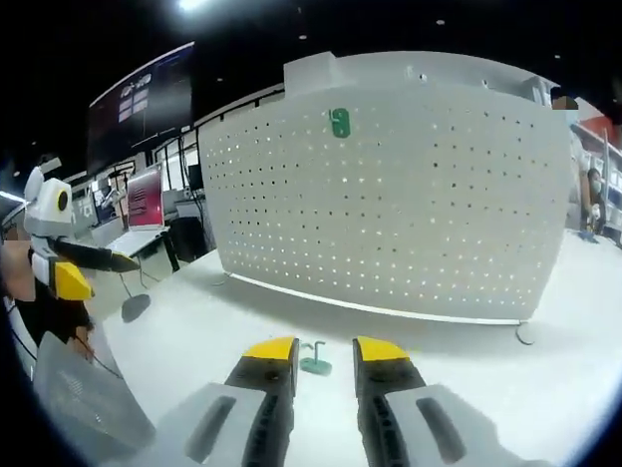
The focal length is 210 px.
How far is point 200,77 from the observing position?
2322mm

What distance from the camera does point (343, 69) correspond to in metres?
2.264

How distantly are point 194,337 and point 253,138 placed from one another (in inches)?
14.96

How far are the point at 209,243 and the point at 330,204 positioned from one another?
2.654 meters

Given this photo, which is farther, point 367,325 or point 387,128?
point 367,325

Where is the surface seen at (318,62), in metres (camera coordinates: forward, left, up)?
(2.250, -0.063, 2.412)

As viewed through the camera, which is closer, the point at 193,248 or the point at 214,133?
the point at 214,133

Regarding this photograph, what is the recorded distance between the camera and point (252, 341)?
31.0 cm

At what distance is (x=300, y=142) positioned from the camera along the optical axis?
307mm

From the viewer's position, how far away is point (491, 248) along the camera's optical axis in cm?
22.2

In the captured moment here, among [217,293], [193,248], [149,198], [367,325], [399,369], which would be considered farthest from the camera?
[193,248]

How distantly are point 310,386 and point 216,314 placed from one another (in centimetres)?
24.8

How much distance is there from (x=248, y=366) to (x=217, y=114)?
545.1cm

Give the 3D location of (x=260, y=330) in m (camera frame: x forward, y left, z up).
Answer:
(0.336, 0.090, -0.170)

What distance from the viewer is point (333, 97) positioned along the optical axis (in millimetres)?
258

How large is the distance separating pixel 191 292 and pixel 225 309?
13.7cm

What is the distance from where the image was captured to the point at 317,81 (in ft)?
7.785

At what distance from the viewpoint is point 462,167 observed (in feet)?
0.699

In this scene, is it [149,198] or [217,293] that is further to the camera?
[149,198]

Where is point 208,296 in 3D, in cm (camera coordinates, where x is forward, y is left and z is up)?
(44.1, 24.3, -14.7)

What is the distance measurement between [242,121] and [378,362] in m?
0.408

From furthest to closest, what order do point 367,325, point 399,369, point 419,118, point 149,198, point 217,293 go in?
point 149,198
point 217,293
point 367,325
point 419,118
point 399,369

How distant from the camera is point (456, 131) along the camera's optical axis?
0.200 meters
